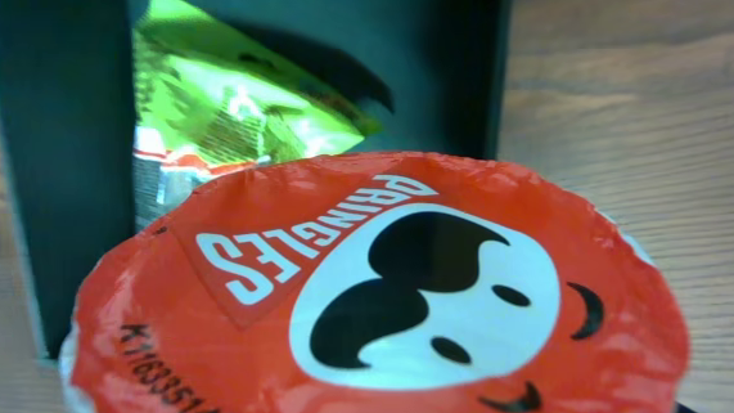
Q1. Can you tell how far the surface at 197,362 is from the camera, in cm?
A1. 6.2 centimetres.

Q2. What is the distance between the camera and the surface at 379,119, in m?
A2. 0.209 metres.

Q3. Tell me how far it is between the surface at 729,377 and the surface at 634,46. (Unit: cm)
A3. 17.0 centimetres.

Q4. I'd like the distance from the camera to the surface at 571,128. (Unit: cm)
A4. 19.0 centimetres.

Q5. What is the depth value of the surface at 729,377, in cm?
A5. 20.3 centimetres.

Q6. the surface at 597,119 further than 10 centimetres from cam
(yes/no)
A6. Yes.

